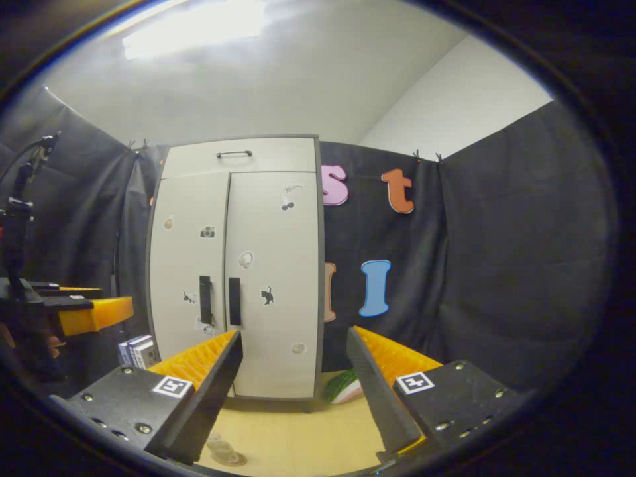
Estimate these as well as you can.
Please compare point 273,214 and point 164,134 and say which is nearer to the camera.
point 273,214
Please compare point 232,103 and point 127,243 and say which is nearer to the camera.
point 127,243
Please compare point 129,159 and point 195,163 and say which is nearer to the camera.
point 195,163
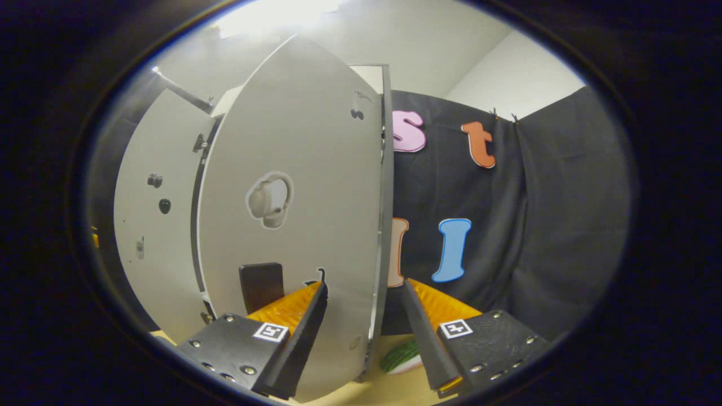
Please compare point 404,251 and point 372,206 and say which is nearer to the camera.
point 372,206
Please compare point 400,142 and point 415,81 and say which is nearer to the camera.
point 400,142
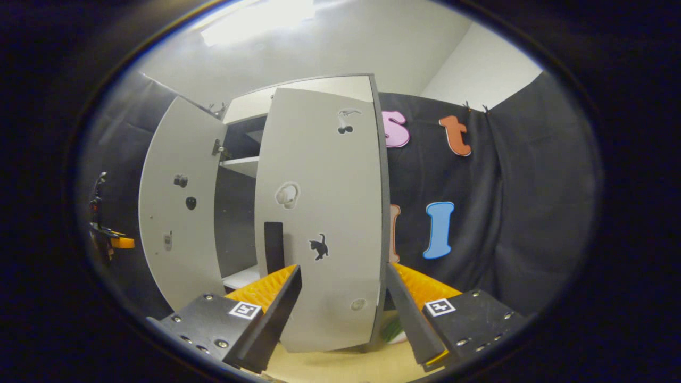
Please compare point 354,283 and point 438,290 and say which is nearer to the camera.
point 438,290
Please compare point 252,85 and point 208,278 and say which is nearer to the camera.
point 208,278
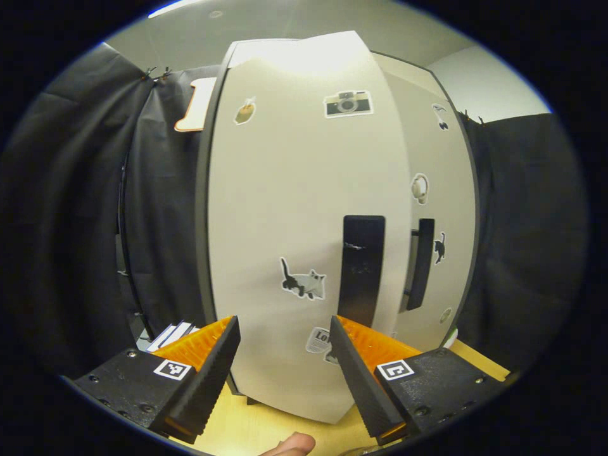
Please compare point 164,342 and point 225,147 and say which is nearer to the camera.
point 225,147
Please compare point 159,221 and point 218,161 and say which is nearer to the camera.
point 218,161
